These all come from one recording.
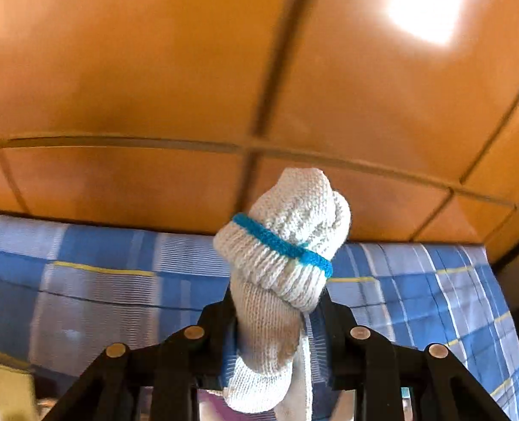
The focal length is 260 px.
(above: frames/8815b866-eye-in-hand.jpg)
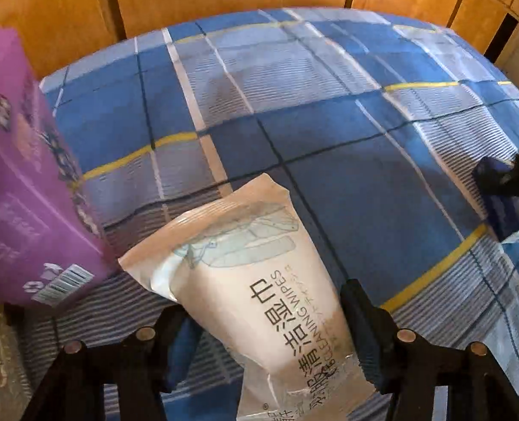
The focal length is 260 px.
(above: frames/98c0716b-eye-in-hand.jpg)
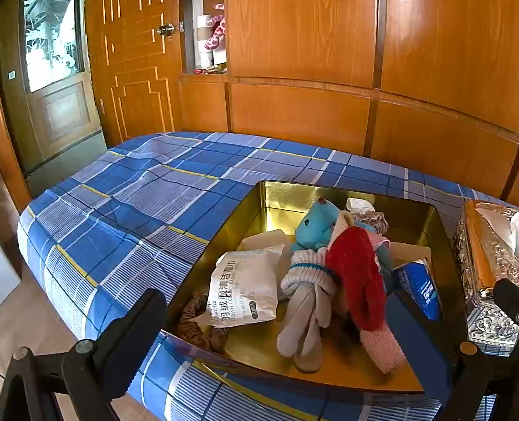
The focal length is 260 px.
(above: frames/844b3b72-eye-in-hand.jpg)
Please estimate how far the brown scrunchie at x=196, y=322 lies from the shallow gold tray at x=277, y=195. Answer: 23.7 cm
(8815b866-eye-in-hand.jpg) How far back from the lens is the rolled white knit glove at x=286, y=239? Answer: 9.7 cm
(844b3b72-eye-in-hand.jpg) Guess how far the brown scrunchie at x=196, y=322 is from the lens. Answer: 23.5 cm
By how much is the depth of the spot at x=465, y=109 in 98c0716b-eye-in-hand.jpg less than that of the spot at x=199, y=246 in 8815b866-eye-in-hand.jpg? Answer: 15.2 cm
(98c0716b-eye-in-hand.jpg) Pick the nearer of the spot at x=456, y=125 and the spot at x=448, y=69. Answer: The spot at x=456, y=125
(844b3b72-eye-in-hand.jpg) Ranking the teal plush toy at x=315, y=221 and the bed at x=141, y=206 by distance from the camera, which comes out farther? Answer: The bed
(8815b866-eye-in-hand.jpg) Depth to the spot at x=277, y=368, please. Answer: 9.3 cm
